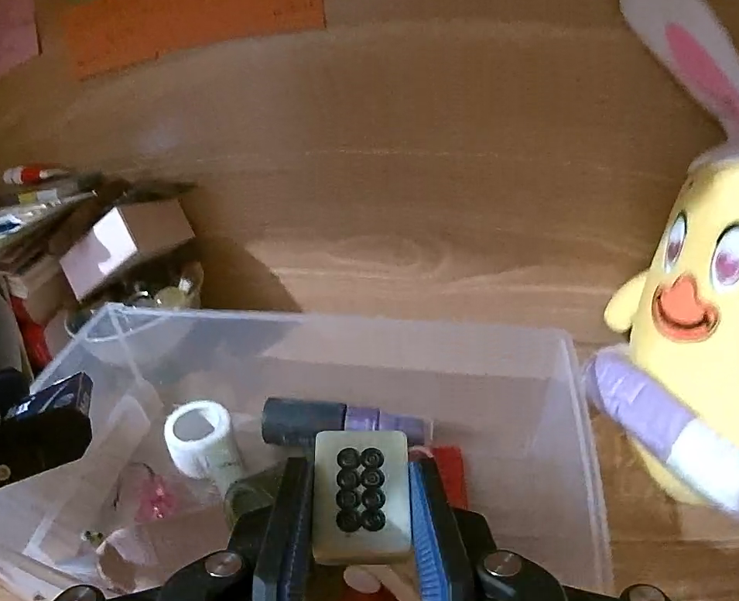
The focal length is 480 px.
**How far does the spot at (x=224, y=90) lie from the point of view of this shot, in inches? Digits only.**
11.1

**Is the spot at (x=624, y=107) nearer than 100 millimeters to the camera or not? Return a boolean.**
False

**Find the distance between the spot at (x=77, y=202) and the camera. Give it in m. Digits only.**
0.287

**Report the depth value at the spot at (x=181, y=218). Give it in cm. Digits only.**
33.2

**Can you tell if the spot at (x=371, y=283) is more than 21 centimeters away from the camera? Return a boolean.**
True

